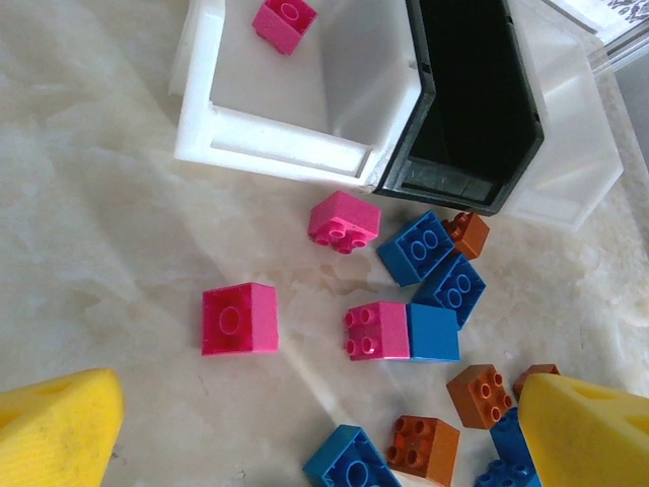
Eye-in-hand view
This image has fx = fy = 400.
Query: sideways and vertical correction to aim the gripper at the blue lego at pixel (348, 461)?
Result: right 0.6 inches; down 4.4 inches
Query: With respect to the gripper, is the pink brick at pixel (346, 222) located on the left or on the right?
Result: right
Query: Distance between end-effector fingertips and the pink lego at pixel (239, 314)?
Result: about 3.9 inches
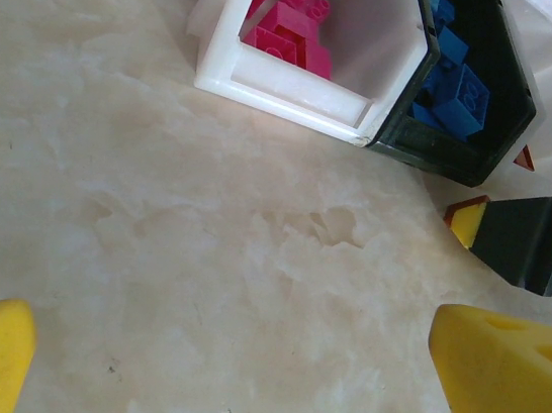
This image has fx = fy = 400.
Query: With respect to the gripper, is the bright blue brick at pixel (461, 99) located on the left or on the right?
Result: right
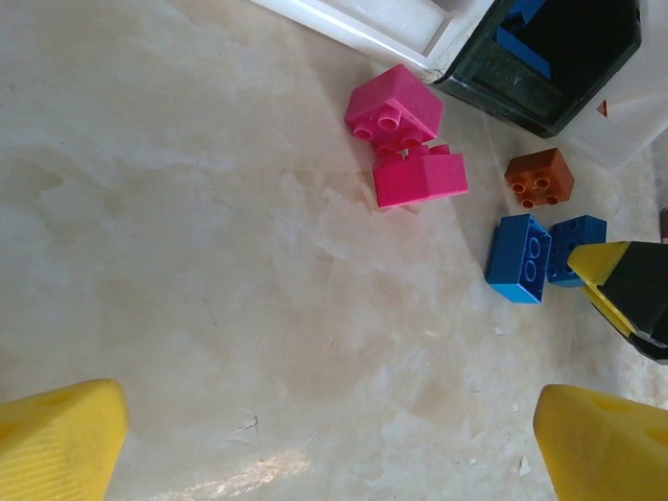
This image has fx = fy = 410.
Query: With respect to the gripper, is the bright blue brick at pixel (520, 247) located on the left or on the right?
Result: right
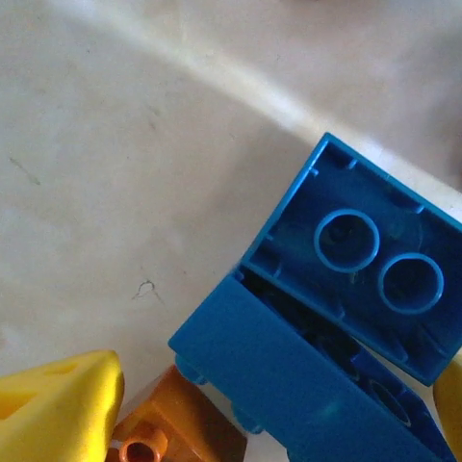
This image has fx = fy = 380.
Query: With respect to the gripper, is the blue lego at pixel (352, 244) located on the left or on the right?
Result: right
